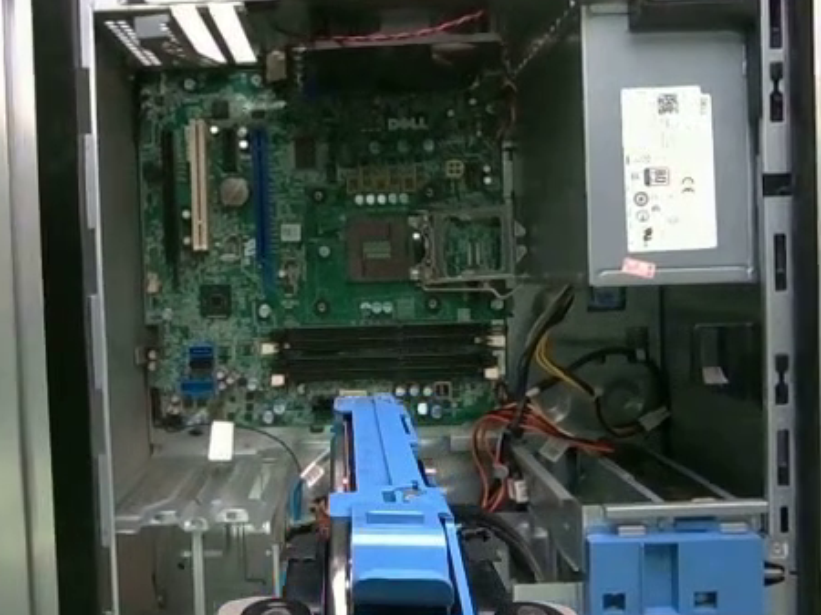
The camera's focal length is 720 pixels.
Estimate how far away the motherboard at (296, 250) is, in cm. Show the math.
True span ≈ 24.6 cm
Endpoints: (145, 250), (517, 250)
Apparent span = 517 - 145 = 372 px
Distance = focal length * true span / apparent span = 720 * 24.6 / 372 = 47.6 cm
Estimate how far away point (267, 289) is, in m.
0.489
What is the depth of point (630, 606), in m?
0.336
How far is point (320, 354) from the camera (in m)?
0.485
